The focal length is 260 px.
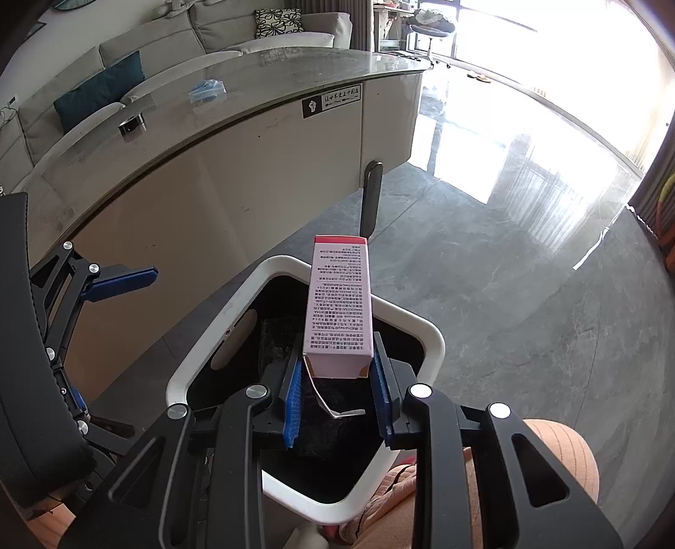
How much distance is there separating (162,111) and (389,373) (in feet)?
1.66

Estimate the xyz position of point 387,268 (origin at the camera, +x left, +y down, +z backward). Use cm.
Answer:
(-11.9, -1.5, -62.9)

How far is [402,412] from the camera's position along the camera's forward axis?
2.77 inches

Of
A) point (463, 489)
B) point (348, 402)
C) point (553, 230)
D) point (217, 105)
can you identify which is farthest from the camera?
point (553, 230)

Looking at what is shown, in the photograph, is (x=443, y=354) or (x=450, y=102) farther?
(x=450, y=102)

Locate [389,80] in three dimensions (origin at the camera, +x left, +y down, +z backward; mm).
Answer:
(-91, -340, -363)

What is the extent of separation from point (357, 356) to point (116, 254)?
0.30 m

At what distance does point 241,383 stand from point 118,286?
0.23m

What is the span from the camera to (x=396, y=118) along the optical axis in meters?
0.46

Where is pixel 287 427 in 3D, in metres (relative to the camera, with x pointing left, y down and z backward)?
(0.015, 0.045, -0.067)

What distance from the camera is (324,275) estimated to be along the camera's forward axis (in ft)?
0.40

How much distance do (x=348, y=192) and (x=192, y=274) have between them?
333 mm

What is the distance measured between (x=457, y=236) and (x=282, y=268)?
582mm

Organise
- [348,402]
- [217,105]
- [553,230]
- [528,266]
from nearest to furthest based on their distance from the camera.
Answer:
[217,105] < [348,402] < [528,266] < [553,230]

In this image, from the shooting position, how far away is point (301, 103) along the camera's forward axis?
294mm

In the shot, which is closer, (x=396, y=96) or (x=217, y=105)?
(x=217, y=105)

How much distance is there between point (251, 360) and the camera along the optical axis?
1.026 ft

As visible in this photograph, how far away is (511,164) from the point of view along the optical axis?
3.170 feet

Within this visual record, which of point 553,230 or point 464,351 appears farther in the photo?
point 553,230

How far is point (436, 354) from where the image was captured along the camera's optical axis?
21.9 cm

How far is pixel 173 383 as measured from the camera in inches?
7.96

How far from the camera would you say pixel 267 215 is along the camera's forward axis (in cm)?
39.1
